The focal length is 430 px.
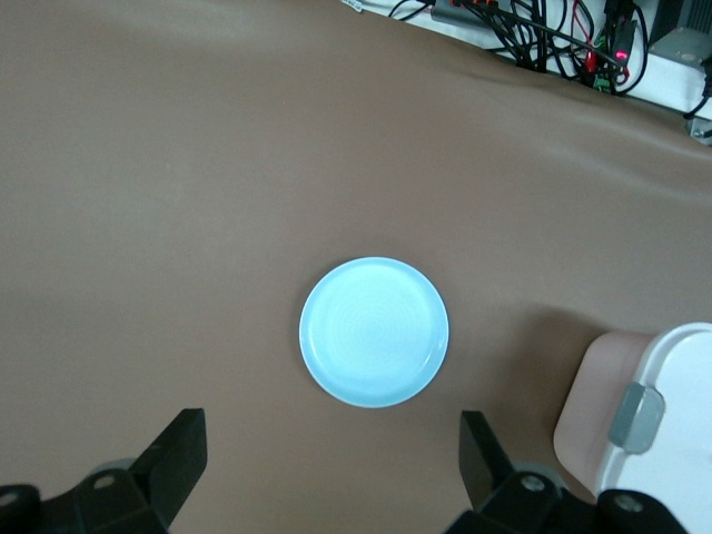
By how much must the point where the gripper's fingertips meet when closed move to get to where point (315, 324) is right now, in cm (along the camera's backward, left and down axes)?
(-37.6, 4.5, 0.4)

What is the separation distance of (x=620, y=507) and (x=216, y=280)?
50.5 centimetres

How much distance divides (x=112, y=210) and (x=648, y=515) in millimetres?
584

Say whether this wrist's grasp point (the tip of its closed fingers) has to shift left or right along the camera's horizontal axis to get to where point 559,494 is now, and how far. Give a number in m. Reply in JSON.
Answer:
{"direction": "right", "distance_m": 0.058}

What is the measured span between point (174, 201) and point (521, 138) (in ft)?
1.50

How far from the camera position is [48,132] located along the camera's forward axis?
523 millimetres

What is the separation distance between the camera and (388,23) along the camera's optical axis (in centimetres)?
56.1

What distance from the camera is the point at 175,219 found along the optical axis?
535mm

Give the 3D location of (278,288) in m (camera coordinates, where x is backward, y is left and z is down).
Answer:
(-0.545, 0.102, 0.021)

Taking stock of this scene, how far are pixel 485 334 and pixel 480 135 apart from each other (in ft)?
0.86

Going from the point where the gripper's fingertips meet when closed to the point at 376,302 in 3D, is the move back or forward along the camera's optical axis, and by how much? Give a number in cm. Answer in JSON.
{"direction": "forward", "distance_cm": 38.6}

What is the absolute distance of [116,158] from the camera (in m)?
0.53

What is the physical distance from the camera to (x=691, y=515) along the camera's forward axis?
1.383ft

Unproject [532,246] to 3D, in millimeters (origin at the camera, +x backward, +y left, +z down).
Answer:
(-572, -230, -34)

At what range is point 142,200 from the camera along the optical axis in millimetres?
532

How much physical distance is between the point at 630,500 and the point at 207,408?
0.52m

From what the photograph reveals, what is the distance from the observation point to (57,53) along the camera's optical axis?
0.53 m

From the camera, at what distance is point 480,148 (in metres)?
0.57

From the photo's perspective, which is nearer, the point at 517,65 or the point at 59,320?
the point at 59,320

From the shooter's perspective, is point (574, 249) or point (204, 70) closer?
point (204, 70)

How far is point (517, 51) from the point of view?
571mm

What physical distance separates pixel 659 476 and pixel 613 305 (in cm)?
22.9

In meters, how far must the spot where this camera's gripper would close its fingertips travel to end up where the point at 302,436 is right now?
0.41

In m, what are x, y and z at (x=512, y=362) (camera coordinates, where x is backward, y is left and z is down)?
(-0.568, -0.202, 0.119)
